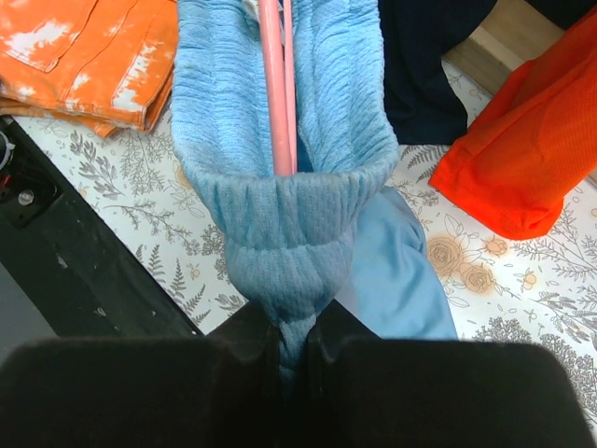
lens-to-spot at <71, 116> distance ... 0.44m
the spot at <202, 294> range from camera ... 0.40m
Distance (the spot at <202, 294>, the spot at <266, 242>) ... 0.34m
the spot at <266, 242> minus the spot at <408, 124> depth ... -0.31m
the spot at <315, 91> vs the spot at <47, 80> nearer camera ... the spot at <315, 91>
